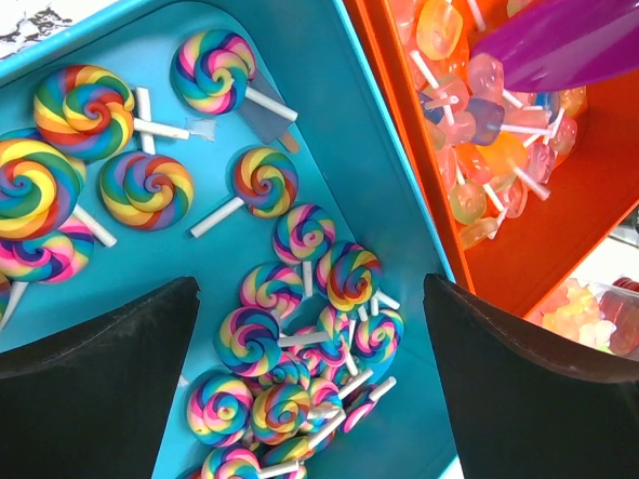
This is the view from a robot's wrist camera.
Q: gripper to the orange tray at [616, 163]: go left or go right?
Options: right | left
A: right
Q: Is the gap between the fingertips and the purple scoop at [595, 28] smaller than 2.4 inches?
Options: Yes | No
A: No
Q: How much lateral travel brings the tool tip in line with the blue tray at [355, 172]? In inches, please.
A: right by 0.7 inches
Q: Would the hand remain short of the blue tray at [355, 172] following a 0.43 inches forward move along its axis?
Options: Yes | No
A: Yes
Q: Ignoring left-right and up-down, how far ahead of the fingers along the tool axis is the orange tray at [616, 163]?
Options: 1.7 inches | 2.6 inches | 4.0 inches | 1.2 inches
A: 4.0 inches
